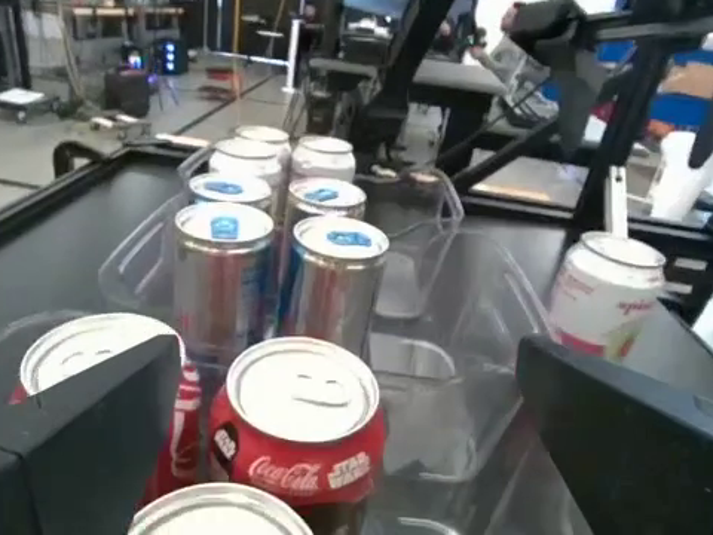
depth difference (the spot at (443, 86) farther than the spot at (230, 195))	84.9 cm
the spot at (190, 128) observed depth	403.8 cm
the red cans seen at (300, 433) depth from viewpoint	15.0 cm
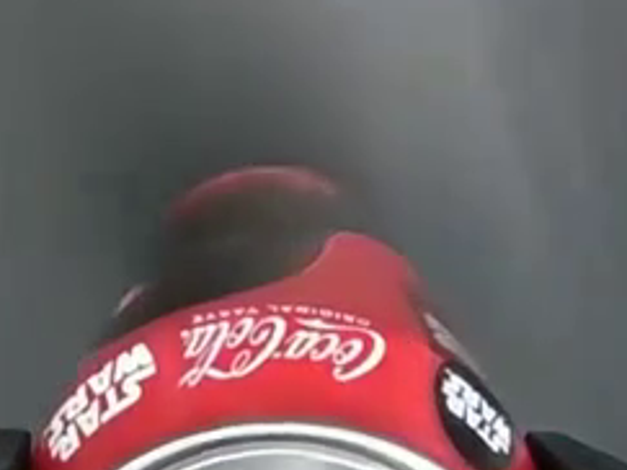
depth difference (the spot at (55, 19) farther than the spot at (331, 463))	11.6 cm
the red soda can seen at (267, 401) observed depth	8.6 cm
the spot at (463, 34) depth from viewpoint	20.6 cm
